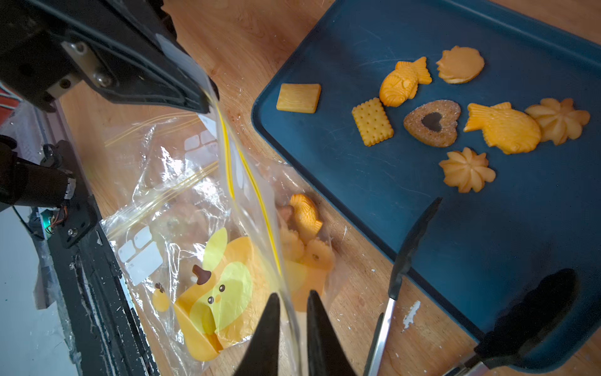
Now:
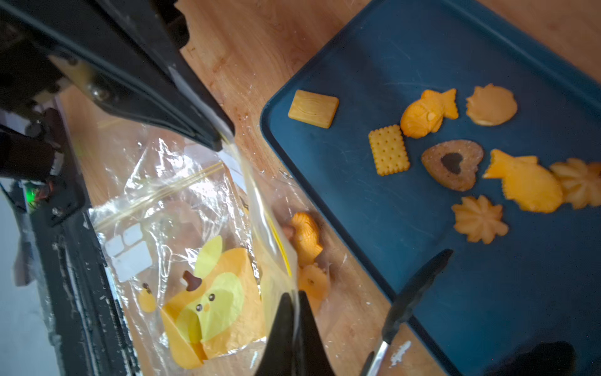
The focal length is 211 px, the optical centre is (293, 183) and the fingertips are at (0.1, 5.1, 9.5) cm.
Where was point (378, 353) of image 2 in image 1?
[387, 311]
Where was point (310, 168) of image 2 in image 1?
[302, 152]
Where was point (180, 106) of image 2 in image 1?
[168, 69]
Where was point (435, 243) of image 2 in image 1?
[428, 200]
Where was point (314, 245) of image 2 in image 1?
[313, 221]
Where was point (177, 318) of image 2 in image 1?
[190, 311]
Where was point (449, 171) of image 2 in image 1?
[430, 130]
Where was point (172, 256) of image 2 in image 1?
[181, 253]
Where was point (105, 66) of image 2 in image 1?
[105, 41]
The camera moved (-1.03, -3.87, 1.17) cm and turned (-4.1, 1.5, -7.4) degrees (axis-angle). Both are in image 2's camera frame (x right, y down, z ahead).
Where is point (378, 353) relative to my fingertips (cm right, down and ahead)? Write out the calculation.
Same point in image 1: (387, 311)
Lens distortion: small
With the camera's turn undone = (387, 311) rotated by (4.1, -1.5, 7.4) degrees = (361, 300)
Disparity in y = 300 - 353 = -53 px
Pixels from centre = 300 - 183 = 117 px
Depth = (focal length * move down - pixels from centre * move ahead) / disparity = (211 * (-3.87) - 117 * 1.17) / (-53) = (-816.57 - 136.89) / (-53) = -953.46 / (-53) = 18.0 cm
Right of the camera: about 7.3 cm
Down from the camera: about 13.6 cm
From the fingertips = (right, down, depth) - fingertips = (7.3, 13.6, 18.0) - (0.1, 5.1, 9.5) = (7.2, 8.5, 8.5) cm
Between the fingers? no
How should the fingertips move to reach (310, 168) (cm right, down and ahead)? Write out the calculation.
Same point in image 1: (302, 152)
Lens distortion: small
With the camera's turn undone = (302, 152) rotated by (4.1, -1.5, 7.4) degrees = (302, 138)
Disparity in y = 138 - 168 = -30 px
Pixels from centre = 138 - 183 = -45 px
Depth = (focal length * move down - pixels from centre * move ahead) / disparity = (211 * (-3.87) - (-45) * 1.17) / (-30) = (-816.57 - (-52.65)) / (-30) = -763.92 / (-30) = 25.5 cm
Right of the camera = (x - centre x) * depth / focal length = (310 - 293) * 25.5 / 211 = 2.1 cm
Down from the camera = (y - centre y) * depth / focal length = (168 - 183) * 25.5 / 211 = -1.8 cm
From the fingertips = (right, down, depth) - fingertips = (2.1, -1.8, 25.5) - (0.1, 5.1, 9.5) = (2.0, -6.9, 16.0) cm
Between the fingers? no
